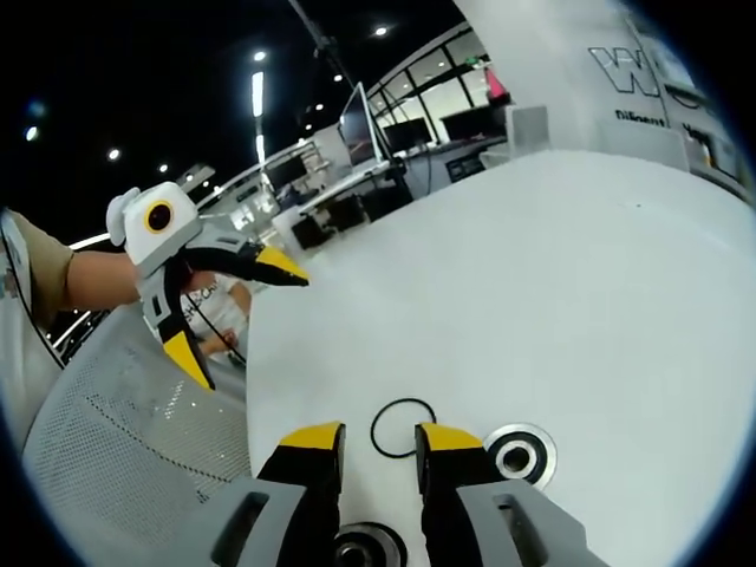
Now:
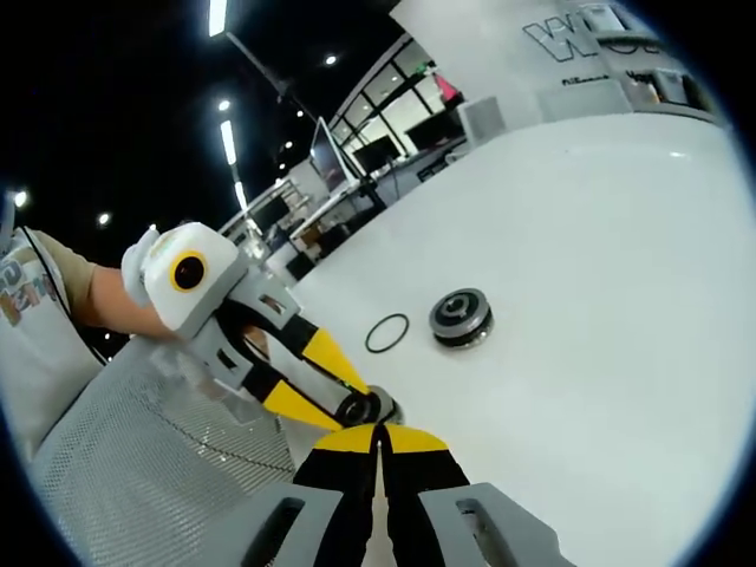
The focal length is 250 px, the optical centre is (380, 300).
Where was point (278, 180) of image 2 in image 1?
[301, 139]
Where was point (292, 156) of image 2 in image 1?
[320, 119]
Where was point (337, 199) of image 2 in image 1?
[360, 178]
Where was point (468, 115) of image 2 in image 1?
[513, 118]
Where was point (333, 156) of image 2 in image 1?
[365, 127]
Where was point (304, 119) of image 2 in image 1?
[341, 84]
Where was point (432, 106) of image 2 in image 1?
[475, 99]
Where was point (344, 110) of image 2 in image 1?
[383, 83]
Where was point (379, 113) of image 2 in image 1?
[418, 95]
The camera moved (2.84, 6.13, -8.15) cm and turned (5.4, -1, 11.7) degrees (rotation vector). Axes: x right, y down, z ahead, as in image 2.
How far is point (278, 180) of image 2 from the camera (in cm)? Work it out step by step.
In image 1: (301, 139)
Lens distortion: too large to triangulate
Depth ≈ 426.0 cm
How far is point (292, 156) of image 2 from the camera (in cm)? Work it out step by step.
In image 1: (320, 119)
Lens distortion: too large to triangulate
Depth ≈ 386.1 cm
